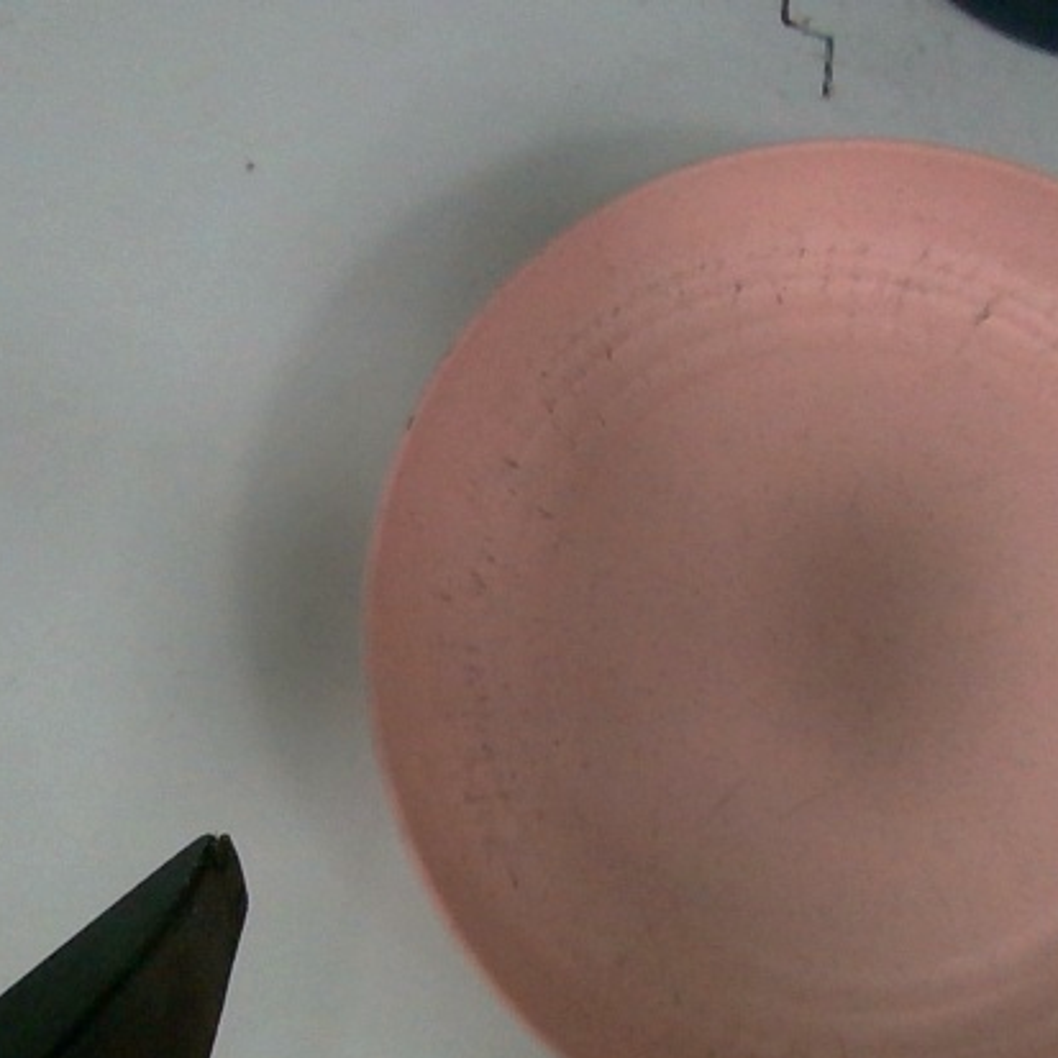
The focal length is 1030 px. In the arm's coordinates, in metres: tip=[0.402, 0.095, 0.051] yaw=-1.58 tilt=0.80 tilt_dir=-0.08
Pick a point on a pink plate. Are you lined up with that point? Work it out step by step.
Pink plate: at (882, 641)
Where the gripper would land if lowered vertically: (539, 878)
Error right in the picture ≈ 0.077 m
Error up in the picture ≈ 0.053 m
Picture right, in the arm's axes = (cos(yaw), sin(yaw)) = (cos(-1.58), sin(-1.58)) = (-0.009, -1.000)
Picture up, in the arm's axes = (-sin(yaw), cos(yaw)) = (1.000, -0.009)
Move = error right × picture right + error up × picture up = 0.077 × (-0.009, -1.000) + 0.053 × (1.000, -0.009) = (0.052, -0.077) m
Target = tip + move = (0.402, 0.095) + (0.052, -0.077) = (0.454, 0.018) m
Length of the move = √(0.052² + (-0.077)²) = 0.093 m
Lined up (within 0.02 m)? 0.093 ≥ 0.02, so no
